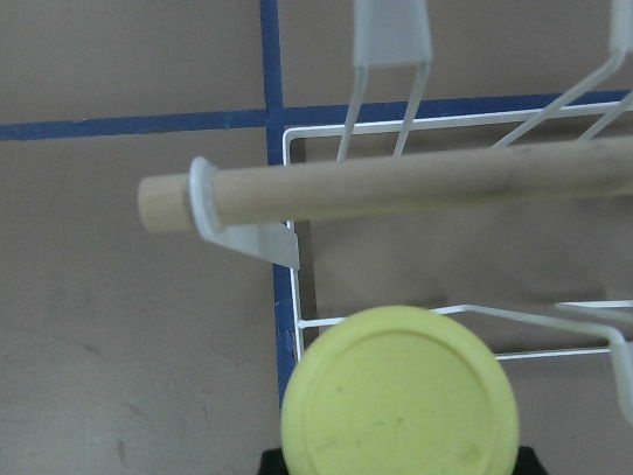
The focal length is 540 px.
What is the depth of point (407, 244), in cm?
29.7
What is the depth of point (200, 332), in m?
0.30
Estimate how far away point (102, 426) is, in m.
0.30
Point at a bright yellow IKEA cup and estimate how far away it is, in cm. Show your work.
Pixel: (398, 411)
Edge pixels: (282, 428), (517, 428)
Span in pixels = 517 - 282 = 235 px
Real span: about 6.1 cm
Depth = focal length * real span / span in pixels = 540 * 6.1 / 235 = 14.0 cm
